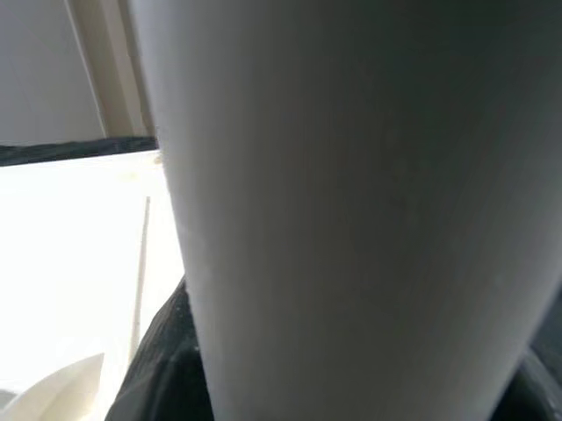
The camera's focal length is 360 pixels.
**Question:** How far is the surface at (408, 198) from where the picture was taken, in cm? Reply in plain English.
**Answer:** It's roughly 4.9 centimeters from the lens.

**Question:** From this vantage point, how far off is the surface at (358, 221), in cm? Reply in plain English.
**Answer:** Maybe 5.1 centimeters.

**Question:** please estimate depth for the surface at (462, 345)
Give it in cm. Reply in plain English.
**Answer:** Roughly 6.2 centimeters.

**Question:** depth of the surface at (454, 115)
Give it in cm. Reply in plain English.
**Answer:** Maybe 4.5 centimeters.

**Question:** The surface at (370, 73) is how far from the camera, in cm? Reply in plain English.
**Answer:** The depth is 4.3 centimeters.

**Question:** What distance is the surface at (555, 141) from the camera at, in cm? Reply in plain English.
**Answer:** Its depth is about 4.9 centimeters.

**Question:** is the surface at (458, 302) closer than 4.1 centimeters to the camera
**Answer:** Nope.

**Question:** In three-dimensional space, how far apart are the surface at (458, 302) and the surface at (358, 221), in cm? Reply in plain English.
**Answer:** It's about 2.3 centimeters.

